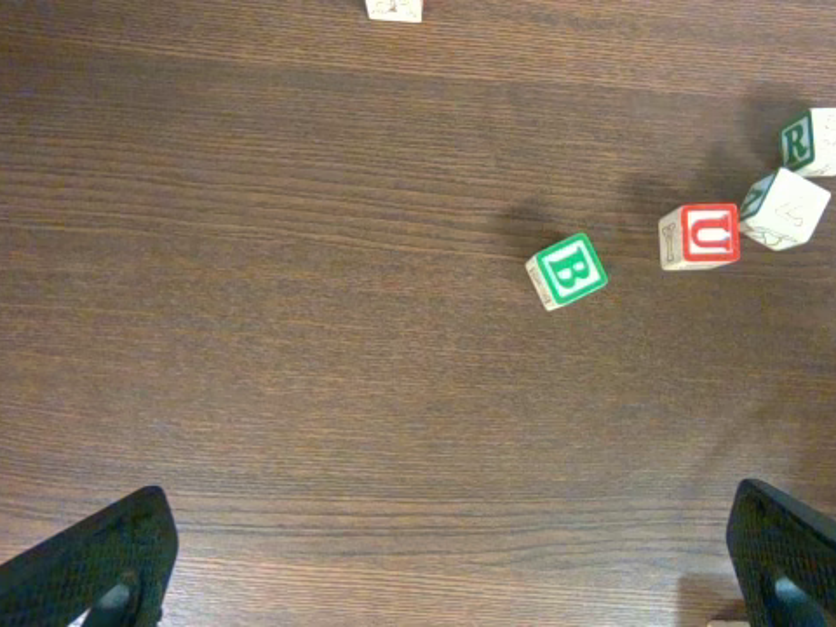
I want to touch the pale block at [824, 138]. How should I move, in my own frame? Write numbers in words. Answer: Right: twenty centimetres, up: three centimetres, forward: twenty-four centimetres
